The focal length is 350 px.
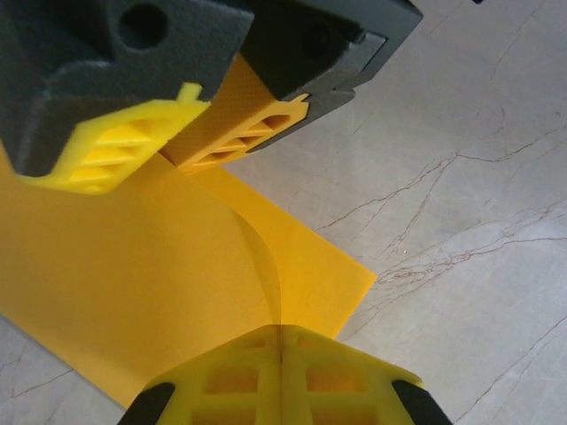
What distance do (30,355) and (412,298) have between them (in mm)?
149

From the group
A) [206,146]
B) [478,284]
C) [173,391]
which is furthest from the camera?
[478,284]

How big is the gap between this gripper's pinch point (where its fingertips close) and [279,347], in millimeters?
16

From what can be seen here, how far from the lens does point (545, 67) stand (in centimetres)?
13.0

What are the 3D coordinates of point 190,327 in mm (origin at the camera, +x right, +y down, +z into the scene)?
(-33, 42, 129)

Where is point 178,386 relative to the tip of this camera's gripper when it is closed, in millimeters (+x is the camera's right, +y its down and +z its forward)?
(-19, -4, -30)

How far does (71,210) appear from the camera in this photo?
13.1 cm

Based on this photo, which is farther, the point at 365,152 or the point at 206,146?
the point at 365,152

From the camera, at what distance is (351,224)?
13.1cm

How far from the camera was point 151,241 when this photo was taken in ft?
0.426

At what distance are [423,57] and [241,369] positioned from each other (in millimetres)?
127

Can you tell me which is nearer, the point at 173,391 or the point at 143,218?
the point at 173,391

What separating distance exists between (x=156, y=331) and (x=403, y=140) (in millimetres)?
118

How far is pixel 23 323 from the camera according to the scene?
0.438 ft

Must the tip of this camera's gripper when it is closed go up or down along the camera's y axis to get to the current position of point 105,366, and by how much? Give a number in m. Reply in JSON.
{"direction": "down", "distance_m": 0.023}

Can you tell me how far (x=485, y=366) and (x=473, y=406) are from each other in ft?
0.051

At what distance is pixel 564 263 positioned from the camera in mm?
127

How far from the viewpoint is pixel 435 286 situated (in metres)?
0.128

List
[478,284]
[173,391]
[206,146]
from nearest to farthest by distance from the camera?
[173,391] < [206,146] < [478,284]

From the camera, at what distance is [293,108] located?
0.255 feet

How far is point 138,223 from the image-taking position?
0.426 ft

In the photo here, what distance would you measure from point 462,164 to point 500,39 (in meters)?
0.050

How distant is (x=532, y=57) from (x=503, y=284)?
8.6 cm

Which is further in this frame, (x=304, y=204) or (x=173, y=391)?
(x=304, y=204)

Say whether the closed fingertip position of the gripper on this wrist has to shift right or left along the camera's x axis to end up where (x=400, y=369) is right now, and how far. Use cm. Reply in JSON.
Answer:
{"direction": "right", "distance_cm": 2.3}

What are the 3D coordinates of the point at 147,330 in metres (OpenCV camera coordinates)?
(-0.049, 0.044, 0.130)

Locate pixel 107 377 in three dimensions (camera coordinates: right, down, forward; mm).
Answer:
(-65, 63, 132)
